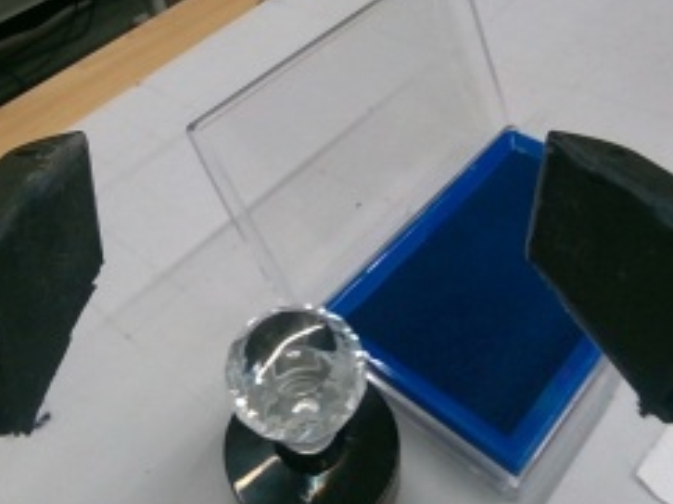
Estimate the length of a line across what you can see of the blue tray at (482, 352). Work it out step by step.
Actual size ≈ 8.5 cm
Opposite edges: (418, 218), (582, 385)
Size in pixels = √((582 - 418)² + (385 - 218)²) = 234 px
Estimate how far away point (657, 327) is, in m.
0.079
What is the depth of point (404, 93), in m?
0.239
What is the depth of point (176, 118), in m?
0.348
